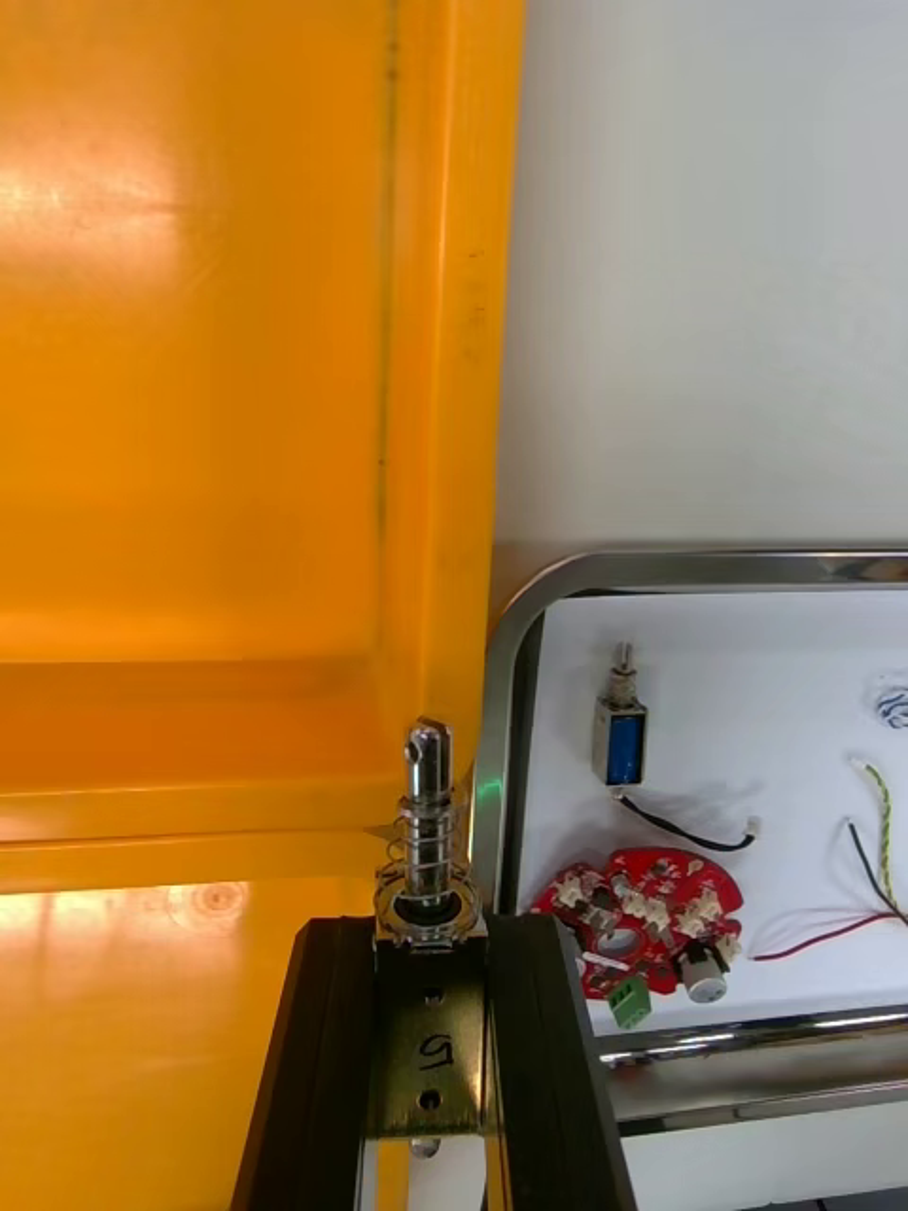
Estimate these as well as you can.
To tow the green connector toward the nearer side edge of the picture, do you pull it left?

No.

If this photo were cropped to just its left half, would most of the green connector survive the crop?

No.

